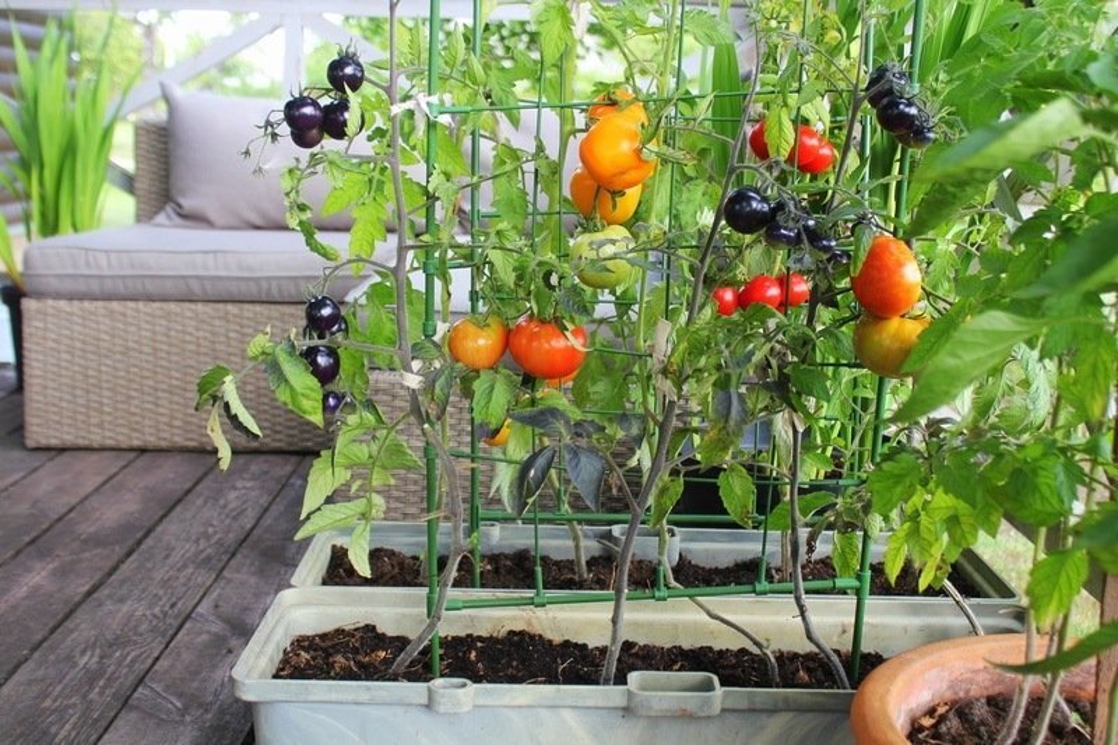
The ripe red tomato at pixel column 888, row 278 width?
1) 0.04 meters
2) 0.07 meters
2
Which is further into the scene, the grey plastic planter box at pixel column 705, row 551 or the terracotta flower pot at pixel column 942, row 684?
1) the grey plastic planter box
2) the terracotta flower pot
1
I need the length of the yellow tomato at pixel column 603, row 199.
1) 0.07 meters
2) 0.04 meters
1
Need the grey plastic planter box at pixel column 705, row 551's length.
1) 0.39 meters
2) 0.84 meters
2
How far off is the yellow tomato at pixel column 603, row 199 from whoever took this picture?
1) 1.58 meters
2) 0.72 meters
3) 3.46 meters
1
